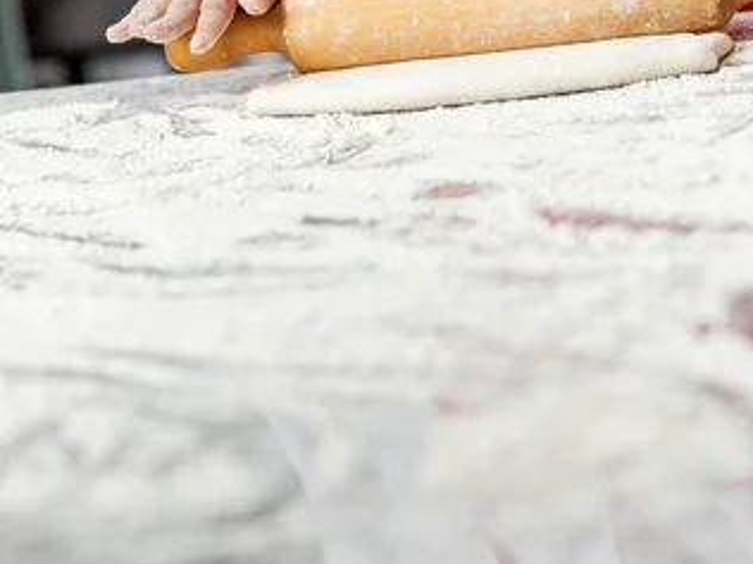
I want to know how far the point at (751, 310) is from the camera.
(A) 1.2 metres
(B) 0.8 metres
(A)
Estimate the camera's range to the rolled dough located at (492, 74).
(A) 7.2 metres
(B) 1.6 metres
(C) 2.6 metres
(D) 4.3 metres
(B)
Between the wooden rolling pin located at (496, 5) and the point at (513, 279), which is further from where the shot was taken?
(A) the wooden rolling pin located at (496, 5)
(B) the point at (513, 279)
(A)
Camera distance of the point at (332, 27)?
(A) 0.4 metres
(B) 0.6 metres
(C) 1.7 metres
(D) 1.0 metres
(C)
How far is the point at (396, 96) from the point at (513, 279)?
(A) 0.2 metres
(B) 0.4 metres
(B)
